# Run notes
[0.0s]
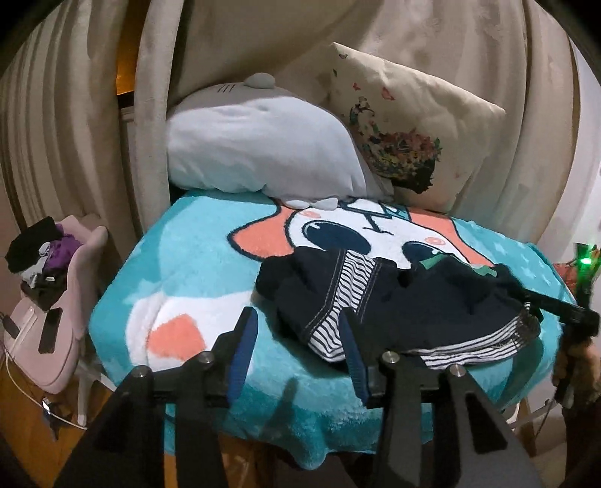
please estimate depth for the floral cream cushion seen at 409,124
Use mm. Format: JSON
{"value_mm": 324}
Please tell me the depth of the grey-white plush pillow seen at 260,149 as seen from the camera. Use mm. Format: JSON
{"value_mm": 326}
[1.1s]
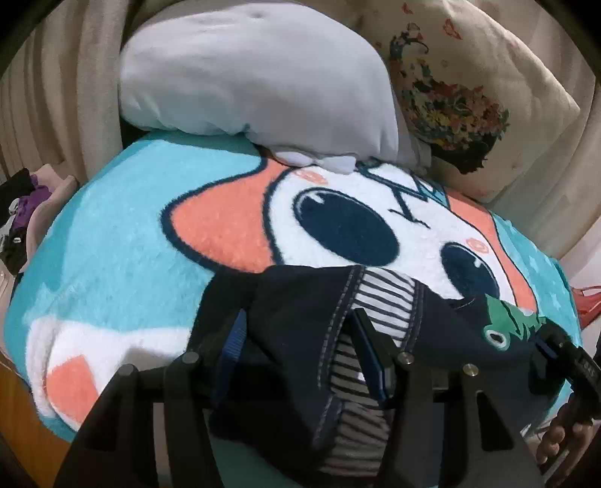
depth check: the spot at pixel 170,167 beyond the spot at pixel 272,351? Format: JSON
{"value": true}
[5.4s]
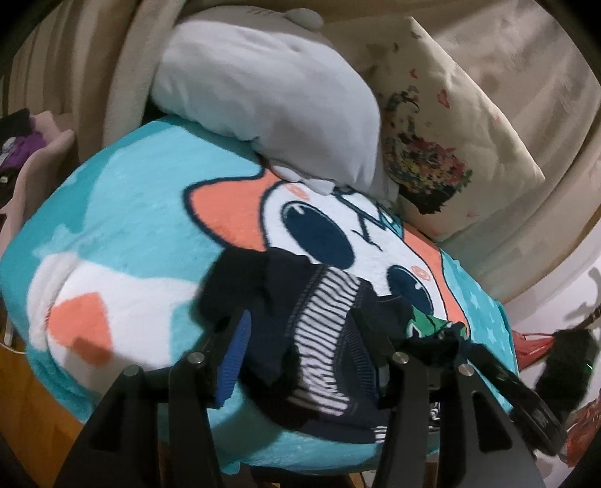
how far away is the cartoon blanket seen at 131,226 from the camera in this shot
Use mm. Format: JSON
{"value_mm": 151}
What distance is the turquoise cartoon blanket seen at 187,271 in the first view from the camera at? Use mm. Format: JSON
{"value_mm": 242}
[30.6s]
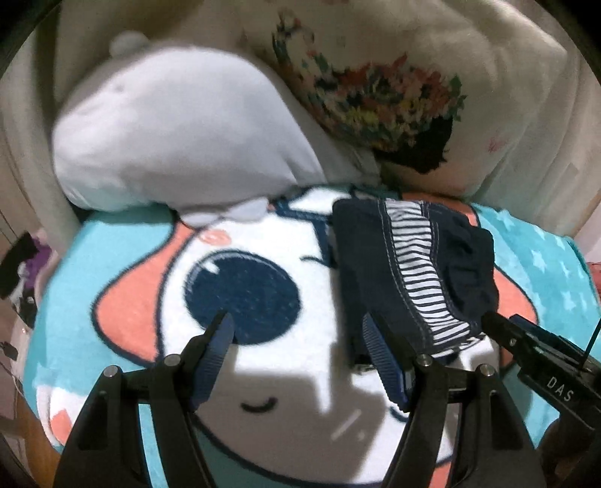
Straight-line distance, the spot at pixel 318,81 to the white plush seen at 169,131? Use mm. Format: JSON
{"value_mm": 145}
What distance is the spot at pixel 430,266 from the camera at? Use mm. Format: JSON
{"value_mm": 154}
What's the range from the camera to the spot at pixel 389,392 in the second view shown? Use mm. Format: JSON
{"value_mm": 64}
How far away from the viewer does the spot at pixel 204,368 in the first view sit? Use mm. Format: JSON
{"value_mm": 69}
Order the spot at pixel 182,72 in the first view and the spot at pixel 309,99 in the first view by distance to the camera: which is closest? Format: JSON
{"value": "spot at pixel 182,72 in the first view"}
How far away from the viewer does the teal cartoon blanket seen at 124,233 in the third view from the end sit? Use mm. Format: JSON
{"value_mm": 136}
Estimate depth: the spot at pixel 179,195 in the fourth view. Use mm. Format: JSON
{"value_mm": 209}
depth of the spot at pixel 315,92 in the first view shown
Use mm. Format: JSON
{"value_mm": 367}
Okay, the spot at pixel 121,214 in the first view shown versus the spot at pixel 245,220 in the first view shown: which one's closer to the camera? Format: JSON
{"value": "spot at pixel 245,220 in the first view shown"}
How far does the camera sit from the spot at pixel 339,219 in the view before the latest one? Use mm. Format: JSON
{"value_mm": 314}
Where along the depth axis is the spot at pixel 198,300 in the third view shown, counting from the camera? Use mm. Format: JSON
{"value_mm": 153}
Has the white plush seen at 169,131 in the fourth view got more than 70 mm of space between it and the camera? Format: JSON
{"value": true}
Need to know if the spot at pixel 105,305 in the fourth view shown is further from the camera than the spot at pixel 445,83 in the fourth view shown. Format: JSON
{"value": true}
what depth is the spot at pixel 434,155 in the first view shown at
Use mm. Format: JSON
{"value_mm": 356}
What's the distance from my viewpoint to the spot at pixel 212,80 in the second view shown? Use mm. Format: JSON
{"value_mm": 161}
